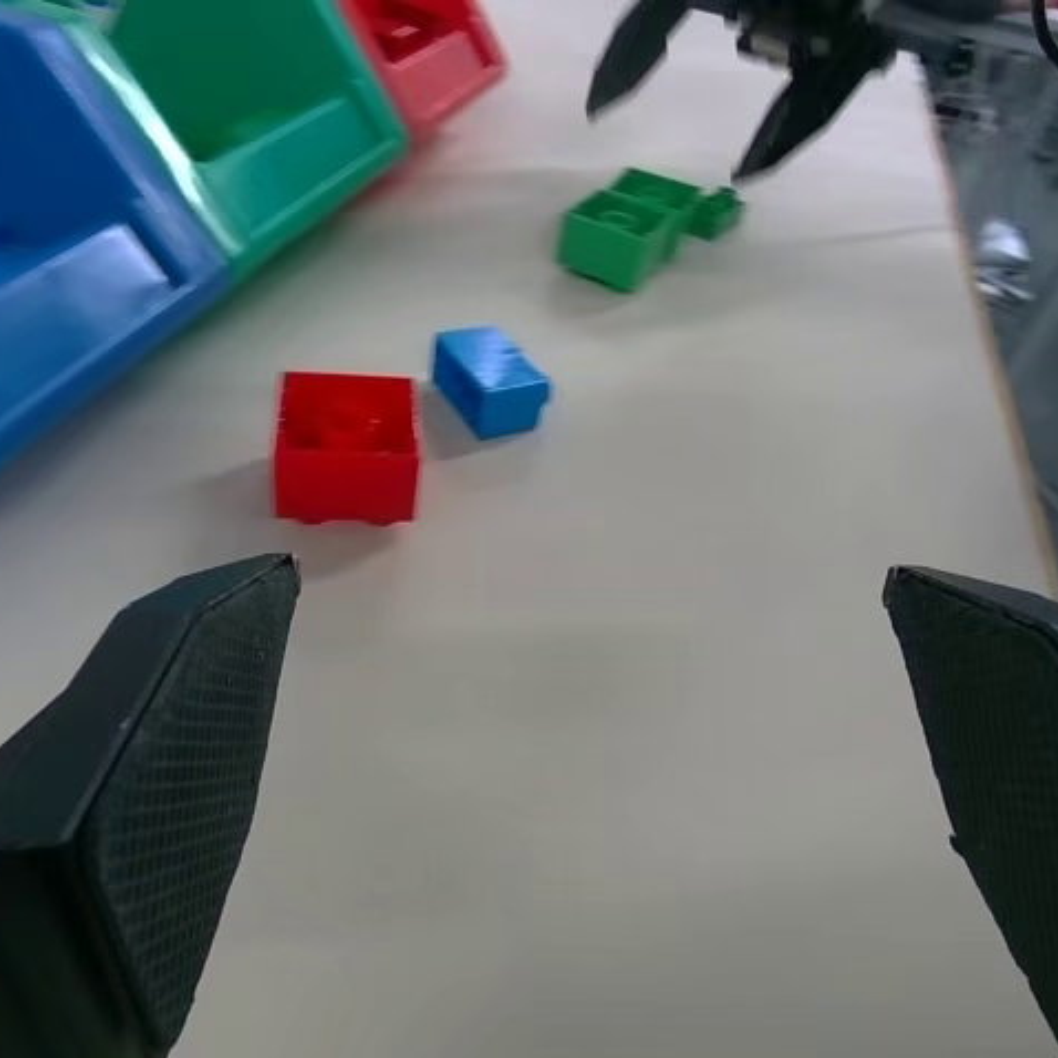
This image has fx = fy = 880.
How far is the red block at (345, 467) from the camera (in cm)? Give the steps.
Real span ≈ 3.3 cm
Edge pixels: (344, 518), (349, 374)
Span in pixels = √((349 − 344)² + (518 − 374)²) = 144 px
Distance from the camera = focal length × real span ÷ span in pixels = 880 × 3.3 ÷ 144 = 20.2 cm
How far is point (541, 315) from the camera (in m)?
0.285
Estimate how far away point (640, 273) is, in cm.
30.0
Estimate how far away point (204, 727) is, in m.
0.073
